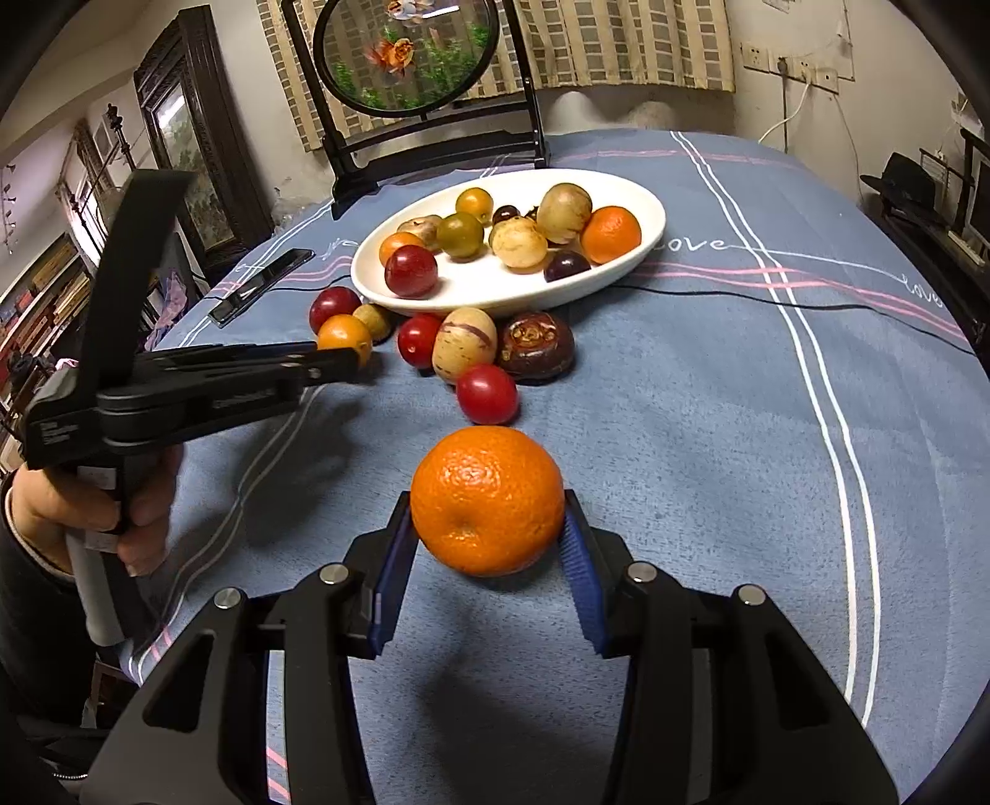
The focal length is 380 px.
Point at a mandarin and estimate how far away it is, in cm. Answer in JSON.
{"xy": [486, 498], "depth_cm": 9.4}
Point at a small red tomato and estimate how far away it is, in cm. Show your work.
Position in the image: (486, 392)
Opposite edges: (458, 399), (516, 390)
Apparent size = sqrt((516 - 458)**2 + (399 - 390)**2) = 59 px
Physical size ~ 2.7 cm
Depth = focal length * physical size / apparent size = 380 * 2.7 / 59 = 17.4 cm
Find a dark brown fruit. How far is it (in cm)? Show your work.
Position in the image: (534, 342)
Opposite edges: (499, 346), (574, 346)
Apparent size = 574 - 499 = 75 px
Physical size ~ 3.8 cm
Depth = focal length * physical size / apparent size = 380 * 3.8 / 75 = 19.3 cm
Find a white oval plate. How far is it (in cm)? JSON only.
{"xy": [482, 283], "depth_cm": 26.3}
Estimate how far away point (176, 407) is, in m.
0.092
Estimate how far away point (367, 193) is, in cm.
57.0
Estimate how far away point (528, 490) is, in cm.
9.6
